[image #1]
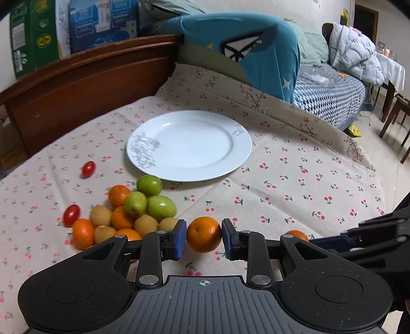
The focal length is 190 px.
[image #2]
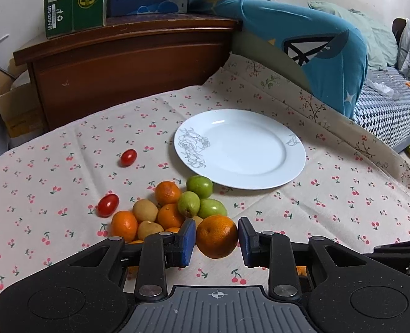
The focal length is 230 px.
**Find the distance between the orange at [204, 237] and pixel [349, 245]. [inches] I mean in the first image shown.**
5.4

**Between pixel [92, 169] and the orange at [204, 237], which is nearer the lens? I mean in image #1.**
orange at [204, 237]

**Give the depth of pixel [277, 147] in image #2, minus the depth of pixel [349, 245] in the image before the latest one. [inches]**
9.1

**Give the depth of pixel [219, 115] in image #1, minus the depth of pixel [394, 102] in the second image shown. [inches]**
-8.0

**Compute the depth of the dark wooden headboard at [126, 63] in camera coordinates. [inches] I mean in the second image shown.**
16.5

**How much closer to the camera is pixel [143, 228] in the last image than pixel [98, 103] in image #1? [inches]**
6.6

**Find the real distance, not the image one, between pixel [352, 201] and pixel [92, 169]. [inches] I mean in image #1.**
15.9

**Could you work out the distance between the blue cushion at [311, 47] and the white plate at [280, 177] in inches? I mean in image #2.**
9.5

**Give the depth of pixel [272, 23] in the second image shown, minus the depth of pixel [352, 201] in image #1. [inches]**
6.1

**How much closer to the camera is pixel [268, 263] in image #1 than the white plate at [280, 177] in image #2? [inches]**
9.0

